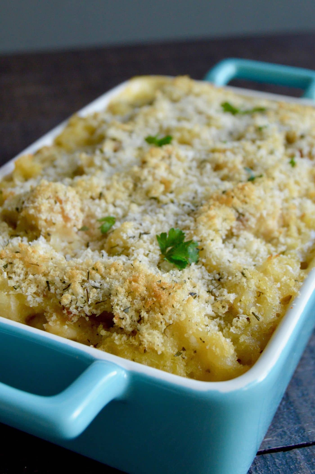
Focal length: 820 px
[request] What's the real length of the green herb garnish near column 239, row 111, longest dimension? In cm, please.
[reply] 3
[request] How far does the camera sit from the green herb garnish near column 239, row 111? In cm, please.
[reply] 58
